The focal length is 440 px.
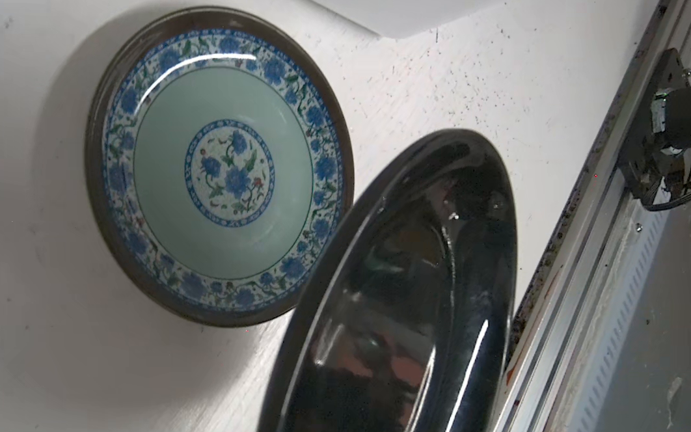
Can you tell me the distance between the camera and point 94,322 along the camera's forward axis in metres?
0.181

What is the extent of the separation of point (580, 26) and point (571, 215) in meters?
0.180

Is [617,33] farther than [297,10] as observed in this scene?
Yes

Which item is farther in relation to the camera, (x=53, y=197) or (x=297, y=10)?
(x=297, y=10)

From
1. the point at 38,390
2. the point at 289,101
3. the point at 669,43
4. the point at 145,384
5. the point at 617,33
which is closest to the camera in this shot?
the point at 38,390

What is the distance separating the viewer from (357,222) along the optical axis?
9.9cm

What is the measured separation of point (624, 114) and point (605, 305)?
201mm

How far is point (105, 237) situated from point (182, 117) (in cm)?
7.2

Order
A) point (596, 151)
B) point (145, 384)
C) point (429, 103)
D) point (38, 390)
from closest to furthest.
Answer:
point (38, 390) < point (145, 384) < point (429, 103) < point (596, 151)

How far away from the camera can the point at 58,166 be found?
0.571ft

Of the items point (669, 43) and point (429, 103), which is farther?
point (669, 43)

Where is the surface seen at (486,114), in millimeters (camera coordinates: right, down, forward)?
(108, -77, 392)

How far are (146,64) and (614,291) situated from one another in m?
0.499

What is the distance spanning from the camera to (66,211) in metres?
0.175

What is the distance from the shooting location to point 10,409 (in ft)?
0.513

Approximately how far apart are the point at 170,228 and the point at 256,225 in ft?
0.163

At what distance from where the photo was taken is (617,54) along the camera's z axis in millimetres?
561

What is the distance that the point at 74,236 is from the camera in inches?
6.97

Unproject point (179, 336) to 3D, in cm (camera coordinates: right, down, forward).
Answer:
(-8.4, 5.7, 20.8)

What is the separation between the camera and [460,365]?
185mm

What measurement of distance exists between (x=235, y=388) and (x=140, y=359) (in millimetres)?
56

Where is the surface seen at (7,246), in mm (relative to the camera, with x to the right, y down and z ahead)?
(-142, 12, 159)

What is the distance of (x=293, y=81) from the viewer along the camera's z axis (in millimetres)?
252
